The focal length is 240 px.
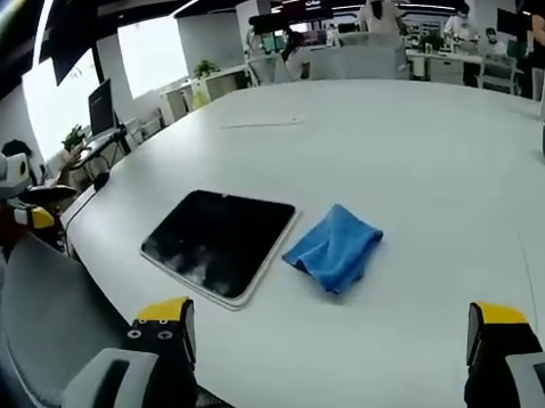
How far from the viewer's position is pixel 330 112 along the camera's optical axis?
0.647 meters

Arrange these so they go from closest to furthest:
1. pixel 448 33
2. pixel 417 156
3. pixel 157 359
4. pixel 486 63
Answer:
1. pixel 157 359
2. pixel 417 156
3. pixel 486 63
4. pixel 448 33

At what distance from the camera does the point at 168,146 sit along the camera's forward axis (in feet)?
2.515

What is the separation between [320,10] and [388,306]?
10.561 ft

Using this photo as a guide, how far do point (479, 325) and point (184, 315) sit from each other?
130 mm

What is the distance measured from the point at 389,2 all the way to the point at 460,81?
48.62 inches

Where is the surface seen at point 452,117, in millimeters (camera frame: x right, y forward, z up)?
(458, 464, 228)

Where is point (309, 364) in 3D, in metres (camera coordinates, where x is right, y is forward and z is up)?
(0.025, 0.172, -0.139)

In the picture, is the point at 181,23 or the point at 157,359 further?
the point at 181,23

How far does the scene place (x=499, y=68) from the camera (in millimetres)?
1438

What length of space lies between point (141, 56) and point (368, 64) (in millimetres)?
4856

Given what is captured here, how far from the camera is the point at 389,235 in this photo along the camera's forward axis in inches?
10.04

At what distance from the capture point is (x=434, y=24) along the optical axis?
3293 millimetres

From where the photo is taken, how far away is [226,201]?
1.265 ft

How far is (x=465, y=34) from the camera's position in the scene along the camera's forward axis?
2183 millimetres

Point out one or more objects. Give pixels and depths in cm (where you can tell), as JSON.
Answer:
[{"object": "mirror", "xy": [218, 242]}, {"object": "cloth", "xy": [333, 245], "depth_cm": 23.8}]

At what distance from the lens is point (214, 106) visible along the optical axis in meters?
1.119

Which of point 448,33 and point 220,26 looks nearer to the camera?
point 448,33
